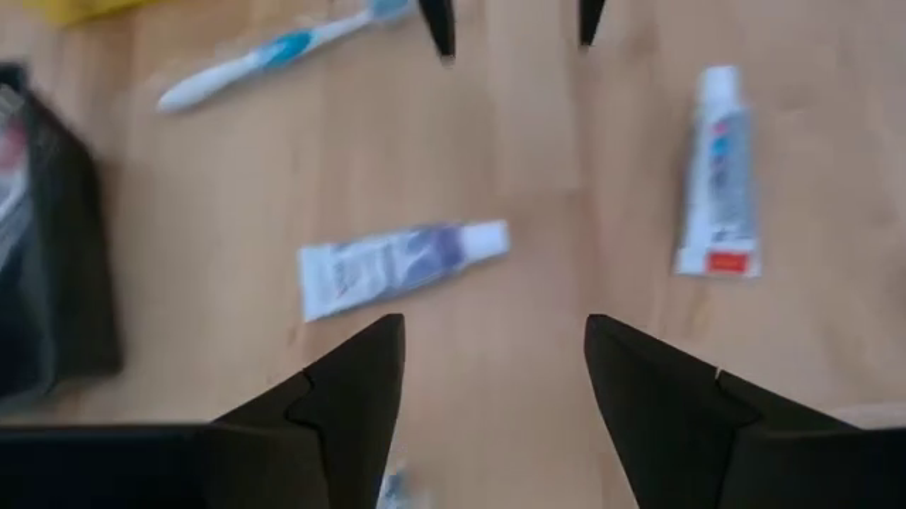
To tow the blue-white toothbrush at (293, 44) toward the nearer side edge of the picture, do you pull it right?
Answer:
no
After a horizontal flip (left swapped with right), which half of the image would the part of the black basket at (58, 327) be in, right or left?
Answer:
right
